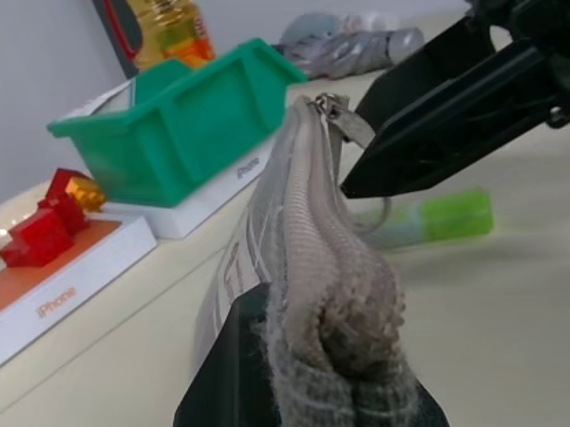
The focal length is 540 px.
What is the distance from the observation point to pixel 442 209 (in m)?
0.283

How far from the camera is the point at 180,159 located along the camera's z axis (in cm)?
38.5

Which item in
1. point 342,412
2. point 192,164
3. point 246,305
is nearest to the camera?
point 342,412

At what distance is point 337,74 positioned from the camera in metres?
0.623

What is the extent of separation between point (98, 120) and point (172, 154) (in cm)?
5.7

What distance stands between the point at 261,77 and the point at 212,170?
87mm

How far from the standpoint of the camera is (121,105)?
1.508ft

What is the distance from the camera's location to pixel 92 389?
0.266 metres

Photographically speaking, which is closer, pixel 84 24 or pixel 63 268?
pixel 63 268

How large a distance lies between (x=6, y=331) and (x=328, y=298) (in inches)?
12.74

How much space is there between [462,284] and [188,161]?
0.216 meters

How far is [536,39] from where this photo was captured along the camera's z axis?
18.3cm

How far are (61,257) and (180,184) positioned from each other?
0.330ft

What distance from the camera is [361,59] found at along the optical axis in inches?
23.58

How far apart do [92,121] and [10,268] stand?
0.128 m

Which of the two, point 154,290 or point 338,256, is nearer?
point 338,256

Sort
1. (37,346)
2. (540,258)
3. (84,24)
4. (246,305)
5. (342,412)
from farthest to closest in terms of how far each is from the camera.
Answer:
1. (84,24)
2. (37,346)
3. (540,258)
4. (246,305)
5. (342,412)

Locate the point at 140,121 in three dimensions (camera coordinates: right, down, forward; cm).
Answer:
(-9.7, -6.2, 36.3)

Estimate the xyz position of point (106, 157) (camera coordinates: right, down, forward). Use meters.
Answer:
(-0.135, -0.043, 0.405)

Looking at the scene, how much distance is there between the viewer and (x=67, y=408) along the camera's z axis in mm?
258

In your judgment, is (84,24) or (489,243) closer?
(489,243)

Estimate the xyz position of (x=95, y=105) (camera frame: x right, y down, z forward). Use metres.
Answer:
(-0.155, -0.089, 0.439)

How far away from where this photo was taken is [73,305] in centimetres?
35.2
